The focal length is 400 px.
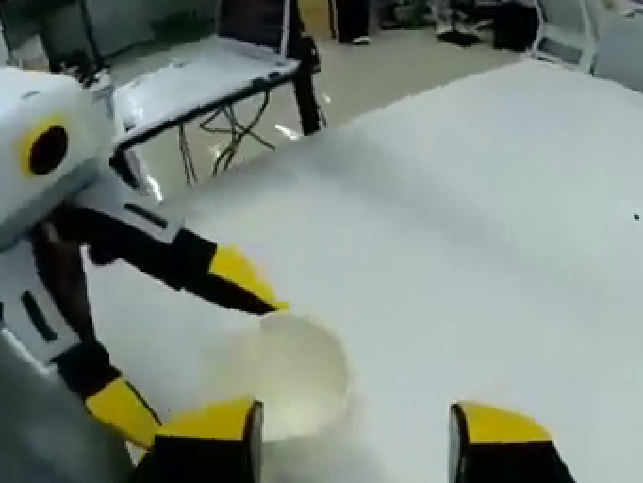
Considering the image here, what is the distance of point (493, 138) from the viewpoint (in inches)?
23.38

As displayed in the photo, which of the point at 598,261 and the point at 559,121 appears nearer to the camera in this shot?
the point at 598,261

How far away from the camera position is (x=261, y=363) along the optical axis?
0.666 ft

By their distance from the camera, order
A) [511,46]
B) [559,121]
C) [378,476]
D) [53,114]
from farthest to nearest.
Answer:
1. [511,46]
2. [559,121]
3. [378,476]
4. [53,114]

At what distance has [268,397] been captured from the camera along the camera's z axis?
0.19 metres

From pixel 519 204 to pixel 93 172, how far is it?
18.04 inches

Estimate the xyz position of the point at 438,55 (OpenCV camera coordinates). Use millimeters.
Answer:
(1108, -1781, 3389)

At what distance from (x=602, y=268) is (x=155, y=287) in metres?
0.50

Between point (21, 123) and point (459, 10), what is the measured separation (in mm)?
5020

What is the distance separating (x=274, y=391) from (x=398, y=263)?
0.24 m

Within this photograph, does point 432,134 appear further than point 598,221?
Yes

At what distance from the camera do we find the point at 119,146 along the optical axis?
1.436 feet

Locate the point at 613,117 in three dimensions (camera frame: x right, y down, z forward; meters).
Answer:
(0.596, -0.245, 0.621)

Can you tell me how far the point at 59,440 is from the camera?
238 millimetres

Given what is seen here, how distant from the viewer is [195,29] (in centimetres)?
508.0

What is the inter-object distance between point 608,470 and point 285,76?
561 millimetres

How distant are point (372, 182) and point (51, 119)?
0.45 meters

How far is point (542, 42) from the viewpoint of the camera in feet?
5.70

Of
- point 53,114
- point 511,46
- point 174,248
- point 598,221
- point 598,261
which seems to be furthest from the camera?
point 511,46

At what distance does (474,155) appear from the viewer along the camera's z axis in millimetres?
559

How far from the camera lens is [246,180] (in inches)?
23.14

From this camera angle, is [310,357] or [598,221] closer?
[310,357]

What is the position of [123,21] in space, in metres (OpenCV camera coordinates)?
(-2.934, -3.074, 4.554)
